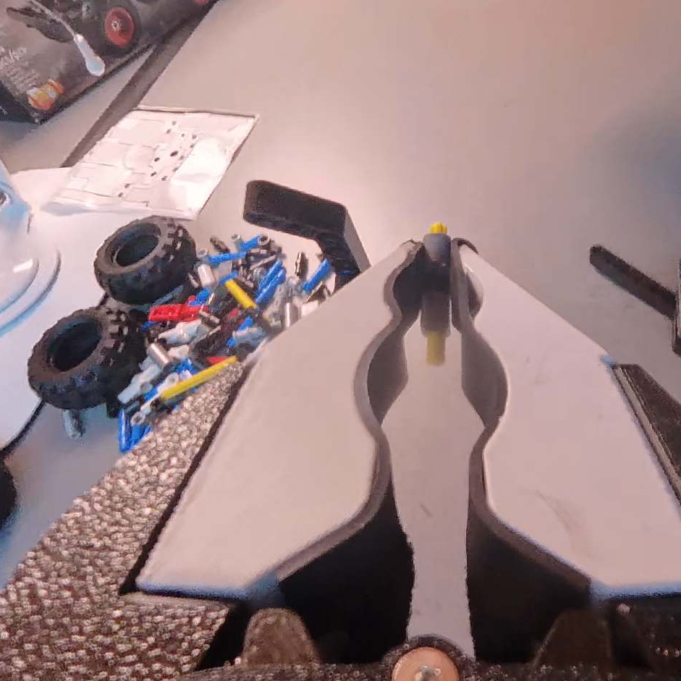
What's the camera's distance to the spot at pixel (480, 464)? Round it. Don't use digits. Three inches
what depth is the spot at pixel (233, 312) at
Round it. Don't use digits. Thirteen inches
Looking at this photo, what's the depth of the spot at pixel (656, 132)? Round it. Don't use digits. Twelve inches
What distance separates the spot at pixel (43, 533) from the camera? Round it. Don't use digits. Twelve inches
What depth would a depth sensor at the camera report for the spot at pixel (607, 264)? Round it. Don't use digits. Ten inches
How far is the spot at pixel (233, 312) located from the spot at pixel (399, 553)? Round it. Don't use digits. Six inches
